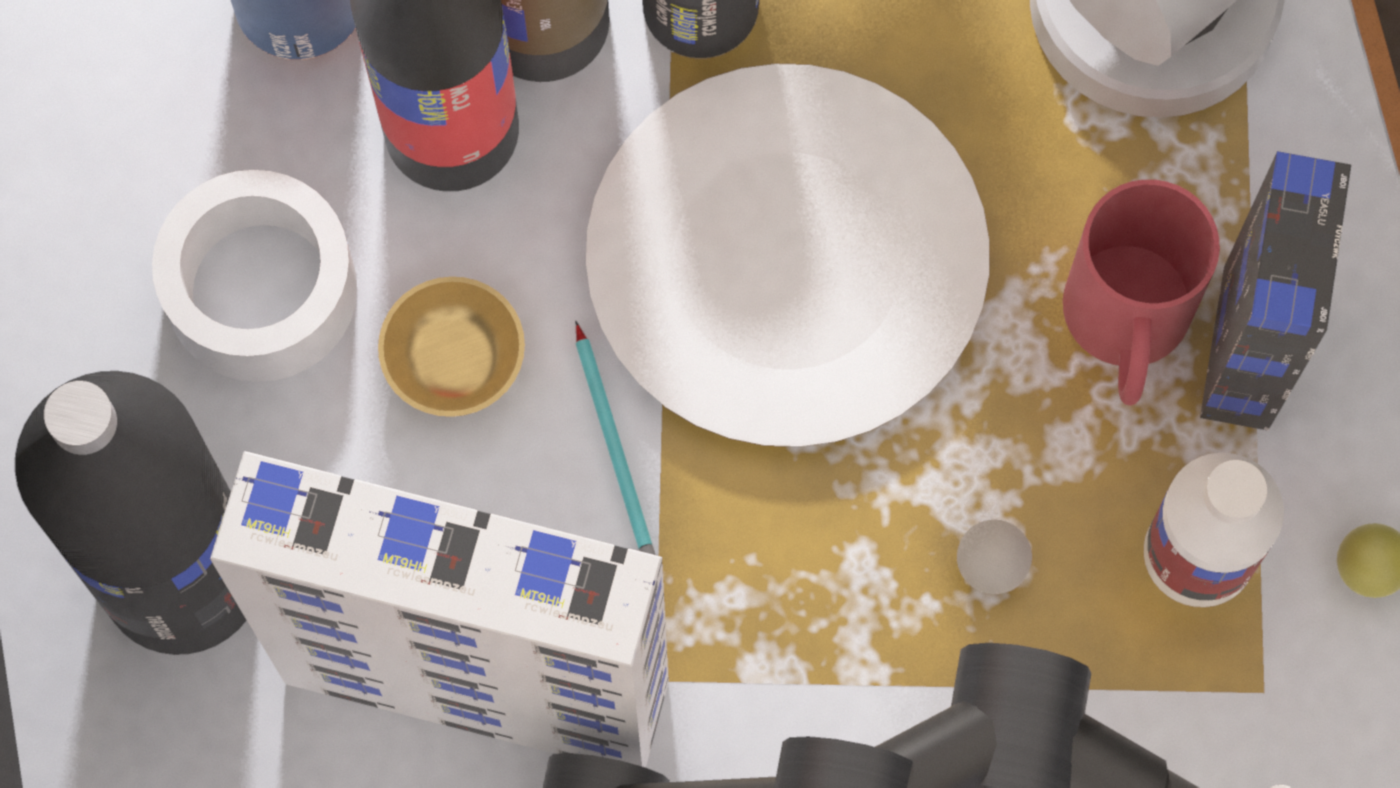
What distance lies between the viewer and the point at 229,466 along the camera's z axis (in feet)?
5.96

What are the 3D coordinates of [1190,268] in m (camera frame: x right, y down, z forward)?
(0.266, -0.068, 1.816)

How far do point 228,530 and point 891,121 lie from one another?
20.24 inches

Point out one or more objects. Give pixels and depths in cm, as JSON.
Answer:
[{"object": "ball", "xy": [1370, 560], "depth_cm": 176.2}]

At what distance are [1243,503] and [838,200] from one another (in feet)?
1.03

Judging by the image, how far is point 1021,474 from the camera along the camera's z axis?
71.45 inches

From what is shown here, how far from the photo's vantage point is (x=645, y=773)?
1.65 meters

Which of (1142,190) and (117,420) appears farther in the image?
(1142,190)

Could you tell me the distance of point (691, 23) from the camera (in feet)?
6.01

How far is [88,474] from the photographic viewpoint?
1.53 metres

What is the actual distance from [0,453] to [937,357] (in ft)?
1.68

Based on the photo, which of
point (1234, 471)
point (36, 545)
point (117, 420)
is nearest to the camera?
point (117, 420)

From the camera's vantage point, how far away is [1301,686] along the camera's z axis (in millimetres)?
1781

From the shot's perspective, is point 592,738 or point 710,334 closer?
point 592,738

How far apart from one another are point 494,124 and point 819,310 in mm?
206

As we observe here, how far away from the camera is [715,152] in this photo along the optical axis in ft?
6.10

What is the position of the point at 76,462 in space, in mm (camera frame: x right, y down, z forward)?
(-284, 31, 1523)

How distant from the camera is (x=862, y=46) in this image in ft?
6.19
